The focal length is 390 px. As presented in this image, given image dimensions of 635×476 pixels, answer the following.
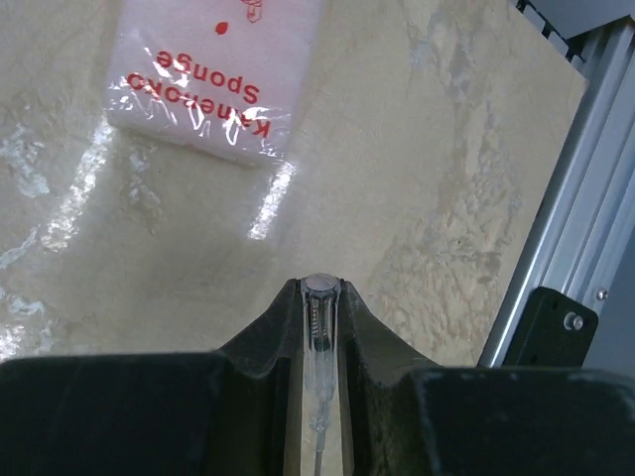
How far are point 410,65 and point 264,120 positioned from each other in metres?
0.103

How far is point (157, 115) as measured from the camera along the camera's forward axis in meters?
0.142

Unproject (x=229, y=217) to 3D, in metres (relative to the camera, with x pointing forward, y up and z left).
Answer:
(0.184, 0.012, 0.045)

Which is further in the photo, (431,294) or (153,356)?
(431,294)

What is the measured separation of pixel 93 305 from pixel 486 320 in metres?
0.231

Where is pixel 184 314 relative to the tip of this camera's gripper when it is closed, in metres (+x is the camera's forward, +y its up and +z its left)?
(0.031, -0.015, 0.064)

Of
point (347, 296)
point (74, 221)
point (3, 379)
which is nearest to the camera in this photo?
point (3, 379)

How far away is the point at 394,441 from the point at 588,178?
305 mm

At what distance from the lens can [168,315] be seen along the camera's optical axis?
17.8 centimetres

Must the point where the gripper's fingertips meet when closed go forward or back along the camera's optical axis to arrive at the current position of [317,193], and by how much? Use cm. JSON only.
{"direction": "forward", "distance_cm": 5.1}

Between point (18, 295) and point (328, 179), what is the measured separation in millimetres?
143

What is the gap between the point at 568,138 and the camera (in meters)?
0.278

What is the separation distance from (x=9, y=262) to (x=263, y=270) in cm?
10.3

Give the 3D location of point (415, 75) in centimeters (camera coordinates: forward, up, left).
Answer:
(21.5, 9.3, -5.0)

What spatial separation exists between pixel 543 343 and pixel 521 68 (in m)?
0.189

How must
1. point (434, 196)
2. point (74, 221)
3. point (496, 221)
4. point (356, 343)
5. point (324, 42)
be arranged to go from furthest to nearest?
point (496, 221) → point (434, 196) → point (324, 42) → point (74, 221) → point (356, 343)

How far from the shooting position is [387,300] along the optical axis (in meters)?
0.227

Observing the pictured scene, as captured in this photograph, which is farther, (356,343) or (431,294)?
(431,294)

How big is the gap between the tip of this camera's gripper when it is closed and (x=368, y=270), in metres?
0.074

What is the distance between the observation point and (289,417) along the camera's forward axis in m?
0.077

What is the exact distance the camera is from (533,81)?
0.830 feet

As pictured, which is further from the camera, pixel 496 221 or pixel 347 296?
pixel 496 221

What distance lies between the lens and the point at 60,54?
0.488ft

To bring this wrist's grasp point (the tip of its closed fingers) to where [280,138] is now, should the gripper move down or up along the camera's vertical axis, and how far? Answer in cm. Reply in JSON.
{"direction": "up", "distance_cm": 6.1}

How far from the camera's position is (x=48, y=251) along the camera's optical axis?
0.155 meters

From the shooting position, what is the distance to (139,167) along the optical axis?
6.50 inches

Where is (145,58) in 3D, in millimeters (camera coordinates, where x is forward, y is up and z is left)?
(137, 66, 64)
